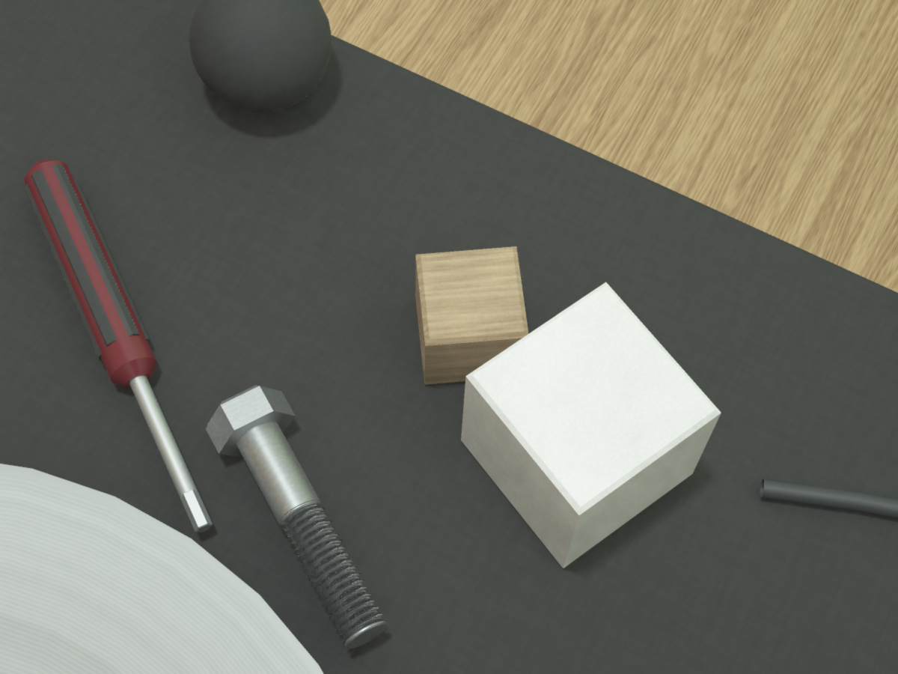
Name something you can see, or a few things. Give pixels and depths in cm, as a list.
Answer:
- screwdriver (105, 308): 39.4 cm
- cube (467, 309): 38.1 cm

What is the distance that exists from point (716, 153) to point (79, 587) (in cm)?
104.5

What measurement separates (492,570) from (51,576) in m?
0.108

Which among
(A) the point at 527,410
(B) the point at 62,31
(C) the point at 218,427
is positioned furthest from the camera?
(B) the point at 62,31

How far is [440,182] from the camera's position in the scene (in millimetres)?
428

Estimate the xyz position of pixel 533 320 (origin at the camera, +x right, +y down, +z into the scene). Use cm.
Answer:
(2.3, -0.5, 41.0)

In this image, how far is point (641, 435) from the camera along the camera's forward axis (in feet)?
1.147

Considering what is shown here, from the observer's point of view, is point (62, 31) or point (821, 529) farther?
point (62, 31)

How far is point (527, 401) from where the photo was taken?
0.353m

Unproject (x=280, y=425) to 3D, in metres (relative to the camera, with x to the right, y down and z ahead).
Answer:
(-0.043, 0.023, 0.387)

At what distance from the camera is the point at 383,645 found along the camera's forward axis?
0.370 meters

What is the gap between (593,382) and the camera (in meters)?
0.355

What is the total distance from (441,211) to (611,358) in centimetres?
8.7

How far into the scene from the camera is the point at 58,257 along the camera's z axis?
1.328 feet

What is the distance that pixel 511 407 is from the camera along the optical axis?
13.86 inches

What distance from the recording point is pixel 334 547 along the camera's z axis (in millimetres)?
366

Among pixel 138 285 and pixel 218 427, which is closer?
pixel 218 427

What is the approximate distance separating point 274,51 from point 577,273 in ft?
0.335
